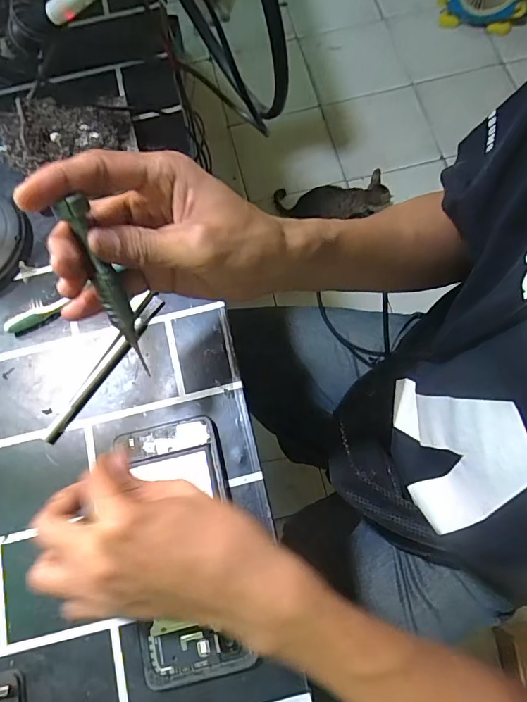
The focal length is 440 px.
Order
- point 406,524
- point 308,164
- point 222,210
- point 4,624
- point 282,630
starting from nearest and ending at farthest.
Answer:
point 282,630
point 222,210
point 4,624
point 406,524
point 308,164

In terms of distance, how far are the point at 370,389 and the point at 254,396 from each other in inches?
9.80

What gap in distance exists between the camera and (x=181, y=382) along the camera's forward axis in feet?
1.119

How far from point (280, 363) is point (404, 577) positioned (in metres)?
0.320

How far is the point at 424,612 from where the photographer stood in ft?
1.532

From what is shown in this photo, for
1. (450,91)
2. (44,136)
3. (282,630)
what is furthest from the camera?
(450,91)

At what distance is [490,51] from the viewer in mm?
1510

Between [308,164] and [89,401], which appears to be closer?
[89,401]

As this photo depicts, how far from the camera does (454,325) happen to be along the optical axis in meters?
0.375

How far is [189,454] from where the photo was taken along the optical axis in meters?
0.316

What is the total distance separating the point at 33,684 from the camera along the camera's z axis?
27.3 cm

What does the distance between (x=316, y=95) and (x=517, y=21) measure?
690 mm

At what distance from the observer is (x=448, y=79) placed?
58.49 inches

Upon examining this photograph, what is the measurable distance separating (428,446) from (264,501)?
0.581 ft

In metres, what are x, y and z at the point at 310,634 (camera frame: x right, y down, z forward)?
(0.024, 0.144, 0.213)

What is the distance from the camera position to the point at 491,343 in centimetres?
30.2

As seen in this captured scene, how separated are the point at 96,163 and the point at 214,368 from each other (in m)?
0.170

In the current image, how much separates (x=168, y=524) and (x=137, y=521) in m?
0.015

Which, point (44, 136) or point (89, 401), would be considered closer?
point (89, 401)

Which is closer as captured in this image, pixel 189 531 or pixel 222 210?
pixel 189 531

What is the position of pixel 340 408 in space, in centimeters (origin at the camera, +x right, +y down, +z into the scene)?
(8.5, 6.5, 48.5)

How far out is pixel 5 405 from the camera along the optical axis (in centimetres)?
34.2

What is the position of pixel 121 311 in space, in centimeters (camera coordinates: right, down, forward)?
(-8.0, -2.1, 25.2)
